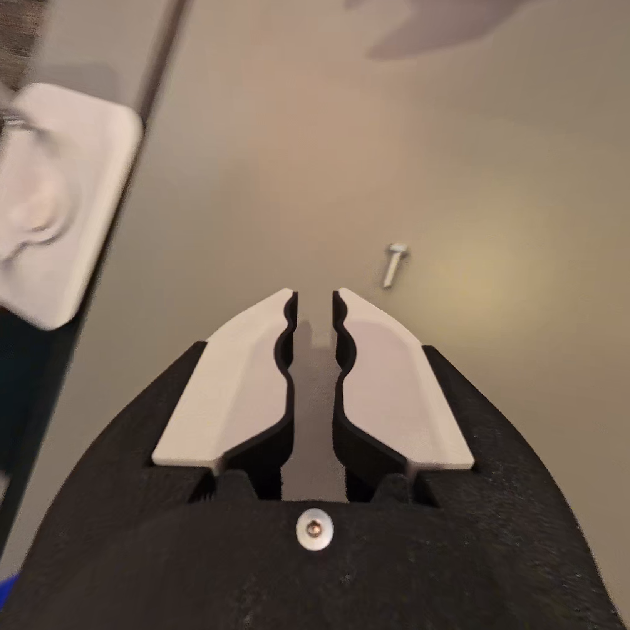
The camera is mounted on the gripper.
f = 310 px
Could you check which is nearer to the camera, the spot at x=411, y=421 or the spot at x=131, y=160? The spot at x=411, y=421 is the nearer one.
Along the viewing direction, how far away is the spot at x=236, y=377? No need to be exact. Looks like 8 cm.
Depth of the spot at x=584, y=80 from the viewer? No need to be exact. Depth: 20 cm.
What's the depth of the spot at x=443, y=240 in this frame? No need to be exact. It's roughly 22 cm from the lens.
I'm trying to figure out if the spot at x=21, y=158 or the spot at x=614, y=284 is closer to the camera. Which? Looks like the spot at x=614, y=284.
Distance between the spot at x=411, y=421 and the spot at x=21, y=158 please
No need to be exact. Straight line: 45 cm.
